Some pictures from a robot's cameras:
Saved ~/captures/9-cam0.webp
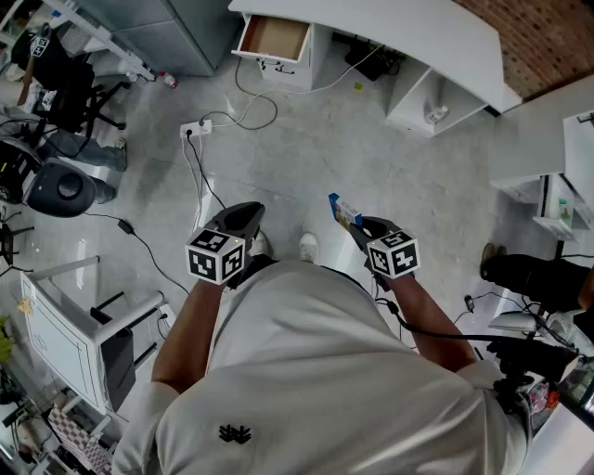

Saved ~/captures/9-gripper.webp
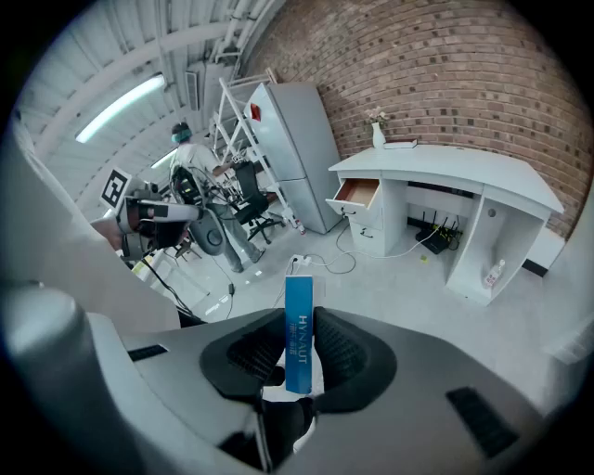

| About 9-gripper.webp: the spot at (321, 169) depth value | 5.1 feet |
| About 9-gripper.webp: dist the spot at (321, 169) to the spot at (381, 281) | 4.4 feet |
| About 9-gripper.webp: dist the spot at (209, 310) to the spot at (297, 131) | 7.6 feet |
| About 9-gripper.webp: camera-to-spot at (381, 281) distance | 3.6 feet |
